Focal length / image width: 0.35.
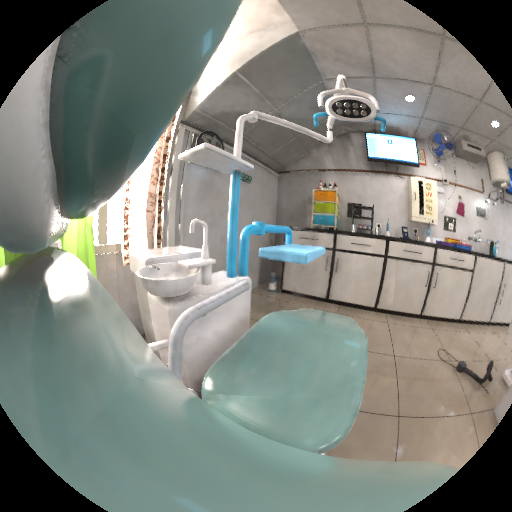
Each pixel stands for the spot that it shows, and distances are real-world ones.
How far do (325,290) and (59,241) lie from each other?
2.215 m

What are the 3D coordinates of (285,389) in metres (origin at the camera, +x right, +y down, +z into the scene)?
(0.083, 0.378, 0.401)

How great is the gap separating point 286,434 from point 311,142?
2856 millimetres

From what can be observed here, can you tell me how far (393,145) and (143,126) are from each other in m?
2.740

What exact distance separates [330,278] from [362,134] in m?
2.162

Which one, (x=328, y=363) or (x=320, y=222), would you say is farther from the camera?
(x=320, y=222)

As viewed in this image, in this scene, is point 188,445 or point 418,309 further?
point 418,309

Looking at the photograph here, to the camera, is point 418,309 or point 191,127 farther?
point 418,309

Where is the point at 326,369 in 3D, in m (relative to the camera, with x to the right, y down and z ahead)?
(0.222, 0.357, 0.451)

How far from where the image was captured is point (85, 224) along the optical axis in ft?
2.203

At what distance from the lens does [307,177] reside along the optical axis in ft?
8.002

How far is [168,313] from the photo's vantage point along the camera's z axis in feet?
1.774

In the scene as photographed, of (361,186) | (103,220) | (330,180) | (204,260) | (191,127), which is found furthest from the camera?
(330,180)

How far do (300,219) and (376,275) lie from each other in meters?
1.387

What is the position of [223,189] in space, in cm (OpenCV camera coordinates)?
(-33.7, -69.0, 174.0)

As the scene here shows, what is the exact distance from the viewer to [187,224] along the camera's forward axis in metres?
1.440

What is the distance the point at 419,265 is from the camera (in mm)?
1334

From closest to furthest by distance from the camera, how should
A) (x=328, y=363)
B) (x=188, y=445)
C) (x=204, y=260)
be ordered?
(x=188, y=445) < (x=328, y=363) < (x=204, y=260)

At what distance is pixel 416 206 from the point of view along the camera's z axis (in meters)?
1.495

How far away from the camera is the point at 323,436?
0.240 metres

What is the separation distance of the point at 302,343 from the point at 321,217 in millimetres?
1806

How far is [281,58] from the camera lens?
2.523 feet

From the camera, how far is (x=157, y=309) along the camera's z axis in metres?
0.588
